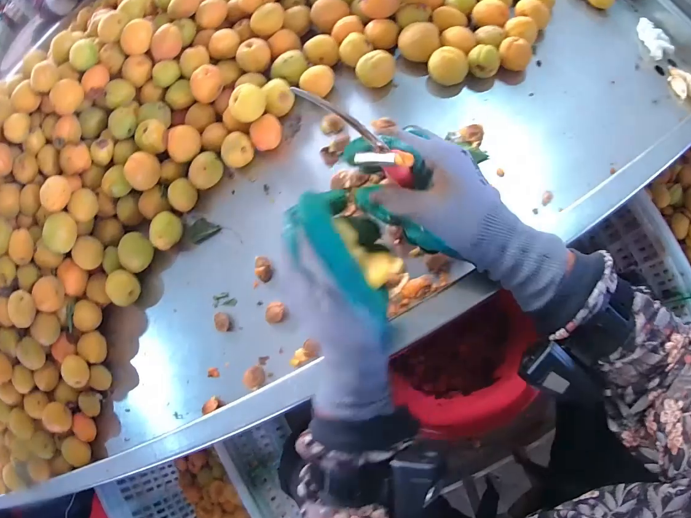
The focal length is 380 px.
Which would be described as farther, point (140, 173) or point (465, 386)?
point (465, 386)

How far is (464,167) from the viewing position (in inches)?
9.49

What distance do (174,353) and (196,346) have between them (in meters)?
0.033

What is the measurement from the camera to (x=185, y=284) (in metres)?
0.406

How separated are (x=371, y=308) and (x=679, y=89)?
50.1 cm

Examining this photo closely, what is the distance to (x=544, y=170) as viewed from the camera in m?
0.351

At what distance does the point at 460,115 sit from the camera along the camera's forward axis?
1.299 feet

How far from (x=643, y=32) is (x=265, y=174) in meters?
0.570

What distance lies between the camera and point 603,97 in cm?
35.0

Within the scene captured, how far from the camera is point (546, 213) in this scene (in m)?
0.335

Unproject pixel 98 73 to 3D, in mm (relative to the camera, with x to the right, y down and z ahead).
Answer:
(-326, -235, 374)

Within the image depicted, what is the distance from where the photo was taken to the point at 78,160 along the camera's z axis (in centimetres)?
37.3

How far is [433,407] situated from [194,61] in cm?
60.9

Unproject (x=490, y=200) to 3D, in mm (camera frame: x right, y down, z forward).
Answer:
(96, -38, 239)

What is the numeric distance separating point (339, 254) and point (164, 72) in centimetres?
36.6

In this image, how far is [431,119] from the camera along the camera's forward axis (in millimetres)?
406

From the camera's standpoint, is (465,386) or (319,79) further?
(465,386)

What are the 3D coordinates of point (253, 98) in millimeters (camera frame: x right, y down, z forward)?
(-103, -175, 383)

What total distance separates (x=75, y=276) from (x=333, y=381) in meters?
0.372

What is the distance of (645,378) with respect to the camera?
20.7 centimetres
